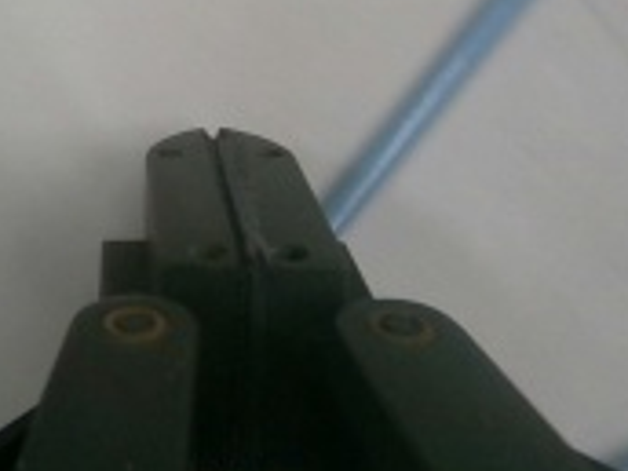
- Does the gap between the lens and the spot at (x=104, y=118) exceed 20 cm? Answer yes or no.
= no
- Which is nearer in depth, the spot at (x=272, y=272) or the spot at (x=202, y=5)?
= spot at (x=272, y=272)
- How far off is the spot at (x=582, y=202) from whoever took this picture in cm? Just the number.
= 12.1
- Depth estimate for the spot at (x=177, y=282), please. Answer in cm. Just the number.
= 7.2
